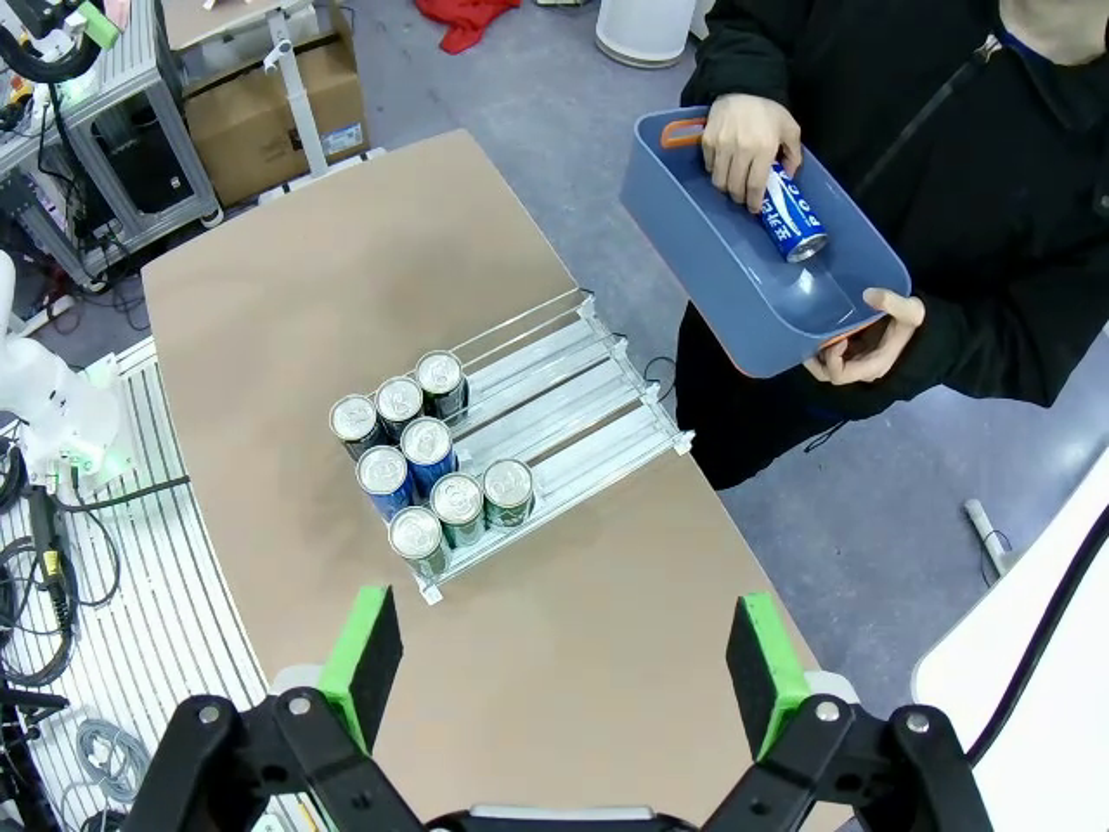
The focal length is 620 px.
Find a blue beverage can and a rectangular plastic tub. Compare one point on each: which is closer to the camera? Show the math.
Blue beverage can: pixel (383, 467), depth: about 60.4 cm
Rectangular plastic tub: pixel (771, 311), depth: about 49.1 cm
Depths: 49.1 < 60.4
Closer to the camera: rectangular plastic tub
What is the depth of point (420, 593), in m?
0.699
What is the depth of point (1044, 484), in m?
1.846
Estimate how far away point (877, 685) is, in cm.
157.6
